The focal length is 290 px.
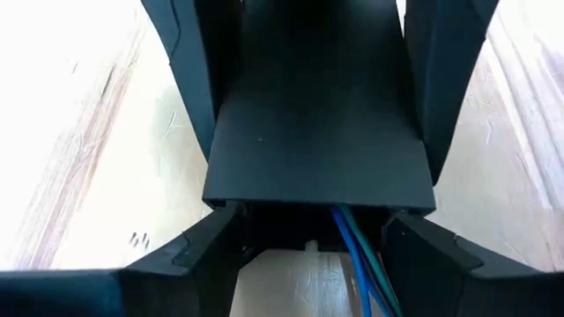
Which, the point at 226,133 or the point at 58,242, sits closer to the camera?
the point at 226,133

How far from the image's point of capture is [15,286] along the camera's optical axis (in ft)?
0.114

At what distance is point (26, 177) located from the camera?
4.81 inches

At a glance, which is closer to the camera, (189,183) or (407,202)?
(407,202)

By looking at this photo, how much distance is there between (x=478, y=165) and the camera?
4.93 inches

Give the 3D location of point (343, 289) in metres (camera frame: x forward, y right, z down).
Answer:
(0.107, 0.022, 0.048)

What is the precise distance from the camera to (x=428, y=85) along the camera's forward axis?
0.263 feet

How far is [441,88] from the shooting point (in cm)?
7.9

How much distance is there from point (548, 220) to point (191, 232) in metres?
0.137

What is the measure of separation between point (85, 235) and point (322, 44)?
0.392ft

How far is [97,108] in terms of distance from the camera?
137 mm

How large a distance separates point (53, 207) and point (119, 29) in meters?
0.100

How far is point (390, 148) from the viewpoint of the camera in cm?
8.7

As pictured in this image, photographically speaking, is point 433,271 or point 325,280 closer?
point 433,271

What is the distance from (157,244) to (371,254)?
81 mm

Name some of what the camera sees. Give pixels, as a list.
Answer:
- cables (357, 256)

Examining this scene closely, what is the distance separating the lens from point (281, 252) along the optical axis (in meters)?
0.112

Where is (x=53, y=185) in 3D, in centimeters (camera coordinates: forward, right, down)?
(12.2, -10.0, 1.1)
